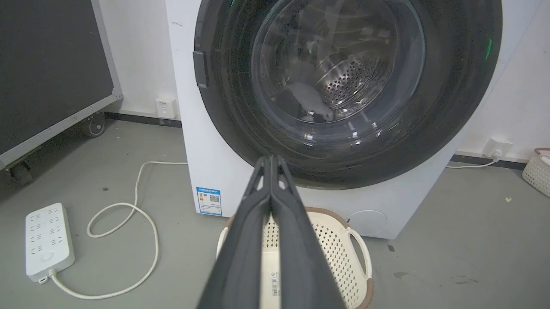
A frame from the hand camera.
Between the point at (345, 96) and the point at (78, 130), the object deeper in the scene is the point at (78, 130).
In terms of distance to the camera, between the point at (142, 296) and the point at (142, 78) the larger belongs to the point at (142, 78).
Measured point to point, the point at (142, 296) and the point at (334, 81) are 0.645 metres apart.
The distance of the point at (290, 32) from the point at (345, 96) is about 0.168 metres.
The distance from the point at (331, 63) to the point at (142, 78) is 0.991 metres.
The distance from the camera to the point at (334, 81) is 0.425 metres.
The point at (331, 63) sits 0.406 metres from the camera.
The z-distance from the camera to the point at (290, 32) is 0.376 metres.
